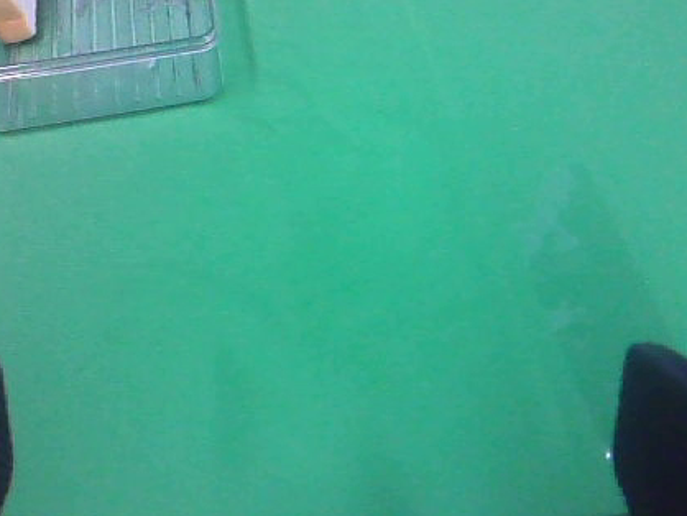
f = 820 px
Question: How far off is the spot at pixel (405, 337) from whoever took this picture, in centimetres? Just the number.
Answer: 35.4

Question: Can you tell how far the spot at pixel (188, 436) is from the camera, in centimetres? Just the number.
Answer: 33.4

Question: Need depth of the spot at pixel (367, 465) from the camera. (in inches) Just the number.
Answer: 12.9

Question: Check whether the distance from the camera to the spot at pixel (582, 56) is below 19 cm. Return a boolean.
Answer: false

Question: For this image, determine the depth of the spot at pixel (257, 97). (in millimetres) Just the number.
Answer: 425

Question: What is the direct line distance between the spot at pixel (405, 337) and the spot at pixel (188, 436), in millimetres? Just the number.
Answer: 98

